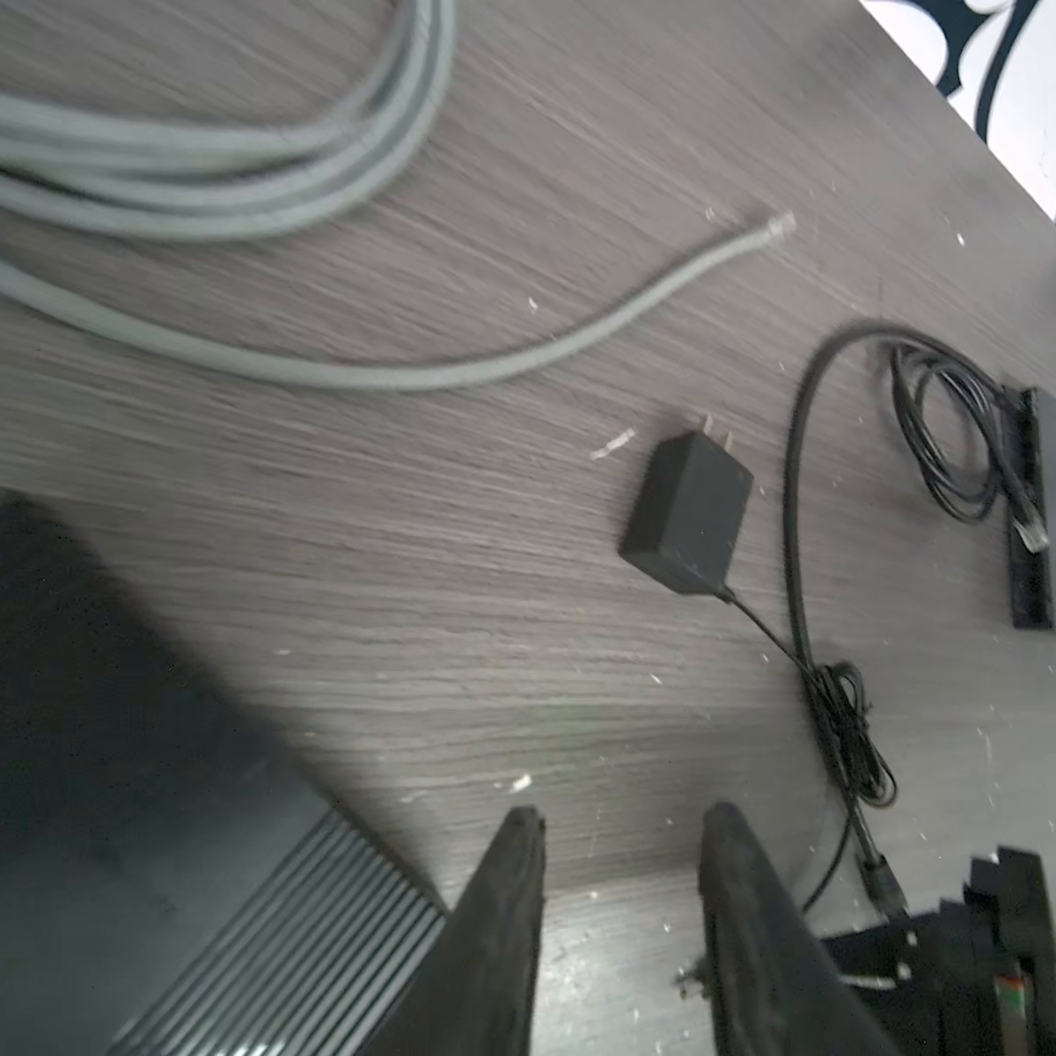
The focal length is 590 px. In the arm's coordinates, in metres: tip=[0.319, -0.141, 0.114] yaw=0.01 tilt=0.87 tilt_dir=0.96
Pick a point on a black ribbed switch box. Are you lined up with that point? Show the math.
Black ribbed switch box: pixel (26, 777)
Going straight down, the gripper lands at: (611, 845)
Offset right in the image ≈ -0.081 m
Offset up in the image ≈ 0.007 m
Image right, in the arm's axes = (cos(yaw), sin(yaw)) = (cos(0.01), sin(0.01)) = (1.000, 0.010)
Image up, in the arm's axes = (-sin(yaw), cos(yaw)) = (-0.010, 1.000)
Move = offset right * image right + offset up * image up = -0.081 * (1.000, 0.010) + 0.007 * (-0.010, 1.000) = (-0.081, 0.006) m
New position = tip + move = (0.319, -0.141) + (-0.081, 0.006) = (0.238, -0.135) m
Distance to move = sqrt((-0.081)^2 + 0.006^2) = 0.081 m
Lined up (within 0.02 m)? 0.081 >= 0.02, so no
